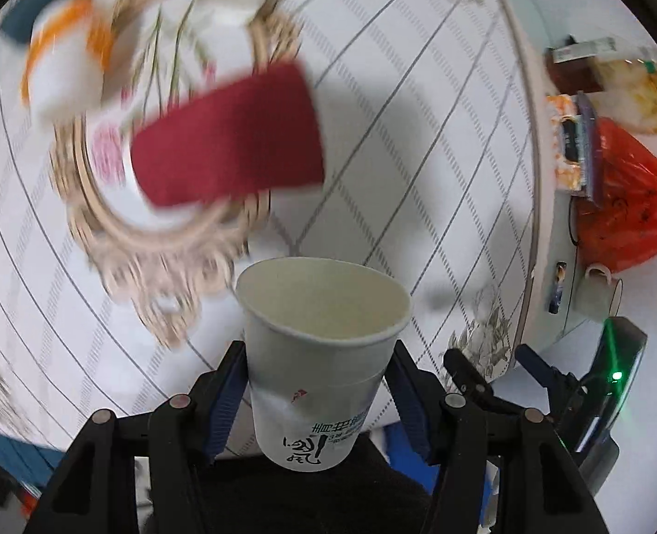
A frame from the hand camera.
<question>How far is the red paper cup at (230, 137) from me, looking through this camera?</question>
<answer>approx. 17.7 centimeters</answer>
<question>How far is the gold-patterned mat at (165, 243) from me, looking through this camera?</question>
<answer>approx. 18.0 centimeters</answer>
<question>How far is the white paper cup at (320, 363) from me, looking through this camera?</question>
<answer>approx. 8.1 centimeters</answer>
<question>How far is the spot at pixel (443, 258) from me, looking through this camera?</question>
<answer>approx. 25.3 centimeters</answer>
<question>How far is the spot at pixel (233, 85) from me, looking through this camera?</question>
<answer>approx. 16.9 centimeters</answer>
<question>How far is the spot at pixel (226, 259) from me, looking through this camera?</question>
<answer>approx. 19.6 centimeters</answer>
